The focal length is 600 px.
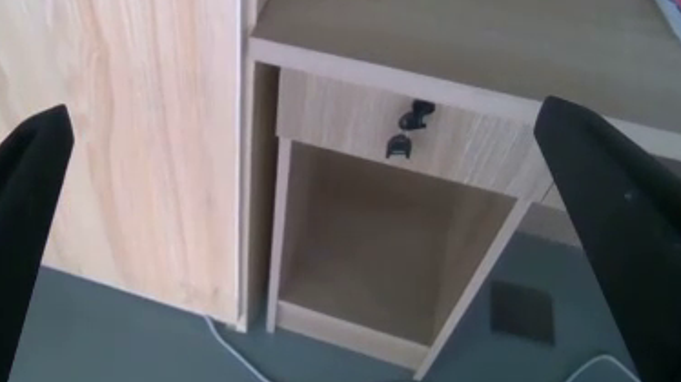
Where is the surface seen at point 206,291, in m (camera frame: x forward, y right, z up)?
(0.985, -0.227, -0.173)

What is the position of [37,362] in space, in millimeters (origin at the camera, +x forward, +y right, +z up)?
(1042, -560, -322)

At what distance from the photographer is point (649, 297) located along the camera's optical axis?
0.10m

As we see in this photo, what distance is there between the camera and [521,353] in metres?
1.18

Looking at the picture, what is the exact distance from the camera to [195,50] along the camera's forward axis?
1.915 feet

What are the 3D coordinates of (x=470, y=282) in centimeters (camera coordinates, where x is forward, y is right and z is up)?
(83.4, 16.6, -12.3)

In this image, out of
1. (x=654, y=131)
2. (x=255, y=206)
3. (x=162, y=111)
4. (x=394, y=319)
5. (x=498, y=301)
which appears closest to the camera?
(x=654, y=131)

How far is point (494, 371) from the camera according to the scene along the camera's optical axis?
115.6cm

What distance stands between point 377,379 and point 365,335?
0.11m

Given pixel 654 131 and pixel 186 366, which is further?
pixel 186 366

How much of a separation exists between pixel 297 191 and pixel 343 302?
0.27 meters

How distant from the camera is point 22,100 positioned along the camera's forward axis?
2.293 feet

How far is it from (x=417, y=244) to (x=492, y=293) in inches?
8.24

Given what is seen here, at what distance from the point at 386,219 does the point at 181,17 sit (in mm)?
692

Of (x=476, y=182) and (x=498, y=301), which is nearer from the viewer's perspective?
(x=476, y=182)

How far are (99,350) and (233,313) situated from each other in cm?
28.2

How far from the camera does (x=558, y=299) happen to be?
49.54 inches

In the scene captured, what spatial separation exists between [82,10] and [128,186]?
29.4 centimetres

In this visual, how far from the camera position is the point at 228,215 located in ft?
2.62

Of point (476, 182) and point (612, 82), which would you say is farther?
point (476, 182)

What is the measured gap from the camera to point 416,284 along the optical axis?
109.6 cm

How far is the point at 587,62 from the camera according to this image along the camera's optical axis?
59.4cm

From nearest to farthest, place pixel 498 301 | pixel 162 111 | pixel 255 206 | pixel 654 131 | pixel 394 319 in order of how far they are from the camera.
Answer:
pixel 654 131 → pixel 162 111 → pixel 255 206 → pixel 394 319 → pixel 498 301
